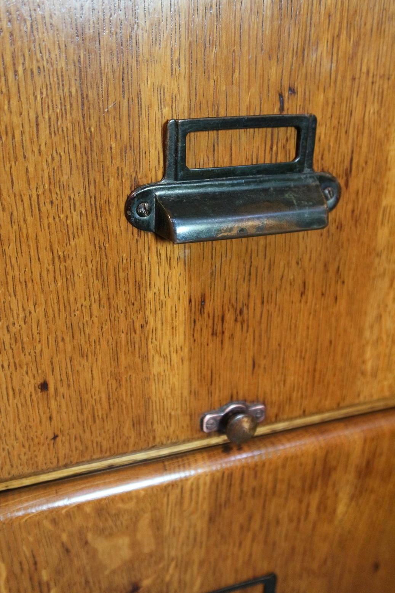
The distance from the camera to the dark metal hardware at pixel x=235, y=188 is 39.6 centimetres.
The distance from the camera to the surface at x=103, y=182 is 37.6 centimetres.
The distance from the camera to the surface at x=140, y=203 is 38.4 centimetres.
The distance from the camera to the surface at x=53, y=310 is 39.2 centimetres.
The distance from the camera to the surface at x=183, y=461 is 45.2 centimetres.
